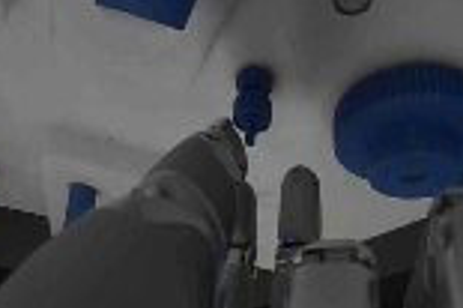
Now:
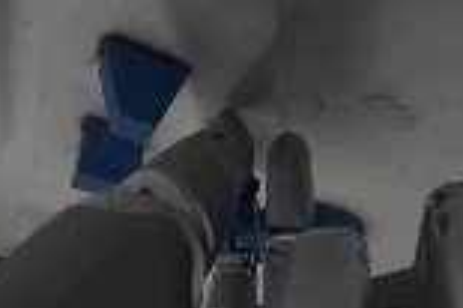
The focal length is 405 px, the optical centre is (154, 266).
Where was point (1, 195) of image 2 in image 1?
[15, 115]
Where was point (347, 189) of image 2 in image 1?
out of view
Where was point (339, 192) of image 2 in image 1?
out of view
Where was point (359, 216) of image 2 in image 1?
out of view
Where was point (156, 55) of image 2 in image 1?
out of view
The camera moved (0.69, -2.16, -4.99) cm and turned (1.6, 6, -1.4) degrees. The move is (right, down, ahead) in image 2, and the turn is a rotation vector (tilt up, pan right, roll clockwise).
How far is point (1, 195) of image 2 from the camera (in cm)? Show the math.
In image 1: (15, 115)
Lens distortion: too large to triangulate
Depth by eye ≈ 21.7 cm
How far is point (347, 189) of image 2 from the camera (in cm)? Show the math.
In image 1: out of view, so can't triangulate
Depth by eye ≈ 14.0 cm
